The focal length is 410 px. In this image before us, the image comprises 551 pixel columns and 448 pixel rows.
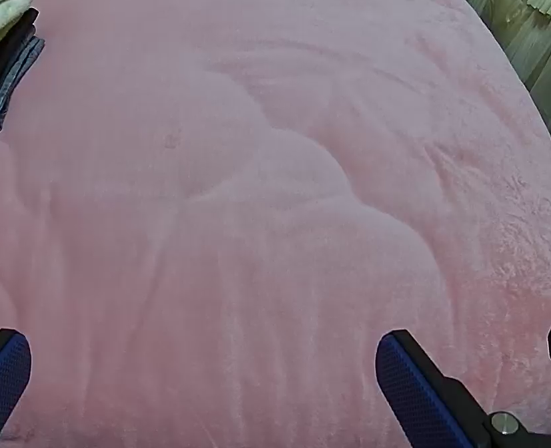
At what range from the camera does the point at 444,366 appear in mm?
415

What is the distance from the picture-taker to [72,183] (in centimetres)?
46.3

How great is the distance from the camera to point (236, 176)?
0.495 metres

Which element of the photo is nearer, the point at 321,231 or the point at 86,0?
the point at 321,231

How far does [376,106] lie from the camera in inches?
23.42

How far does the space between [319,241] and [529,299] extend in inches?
12.01

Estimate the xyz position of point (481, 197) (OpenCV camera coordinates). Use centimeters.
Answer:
(29.9, -3.6, 53.9)

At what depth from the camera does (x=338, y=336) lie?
417 mm

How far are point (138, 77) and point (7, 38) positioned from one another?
0.236 metres

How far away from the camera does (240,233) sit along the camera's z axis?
1.494 feet

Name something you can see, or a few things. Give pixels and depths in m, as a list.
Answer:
- pink bed cover (201, 138): 0.520 m

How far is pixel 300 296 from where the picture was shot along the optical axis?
43.2 cm

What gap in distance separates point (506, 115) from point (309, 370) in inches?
22.64

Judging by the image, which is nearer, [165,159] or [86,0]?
[165,159]

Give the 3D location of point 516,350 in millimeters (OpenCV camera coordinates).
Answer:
(308, 154, 433)

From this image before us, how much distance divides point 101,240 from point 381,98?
45.6 centimetres

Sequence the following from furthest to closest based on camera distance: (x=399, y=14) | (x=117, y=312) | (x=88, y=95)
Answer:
(x=399, y=14), (x=88, y=95), (x=117, y=312)

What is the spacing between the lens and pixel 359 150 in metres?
0.545
